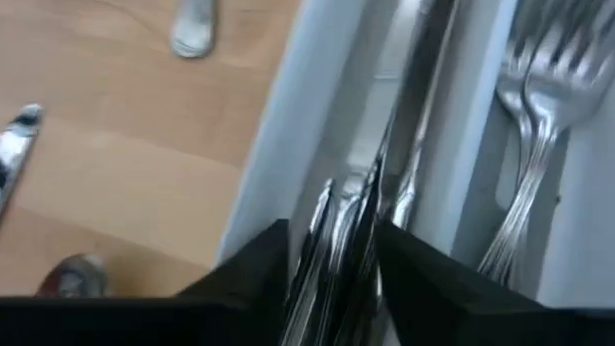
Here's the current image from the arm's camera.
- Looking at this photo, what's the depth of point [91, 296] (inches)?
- 4.8 inches.
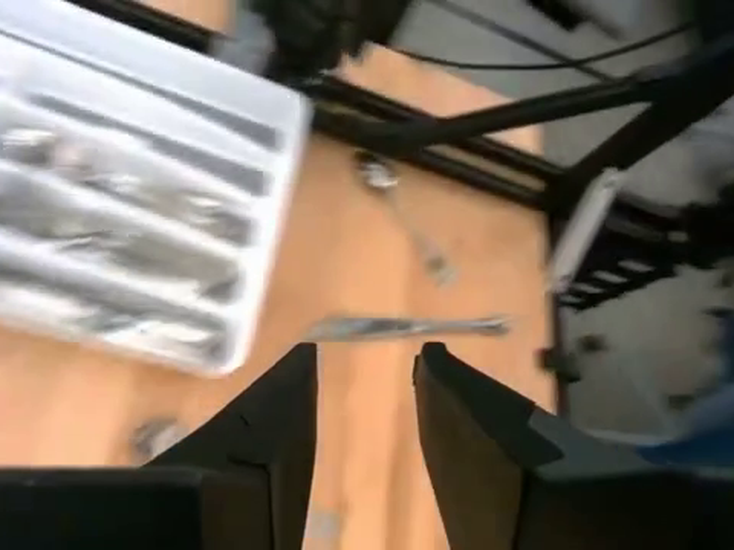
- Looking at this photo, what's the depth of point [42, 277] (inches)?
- 14.1 inches.
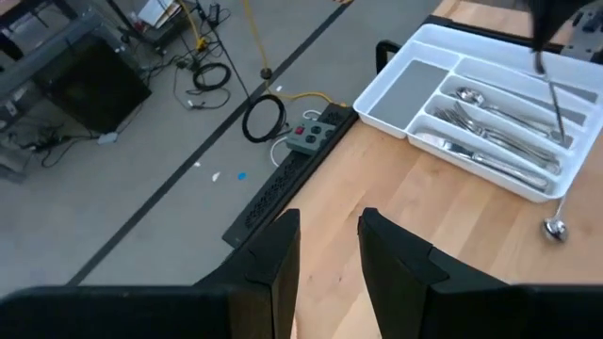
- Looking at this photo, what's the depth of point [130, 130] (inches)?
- 87.5 inches.
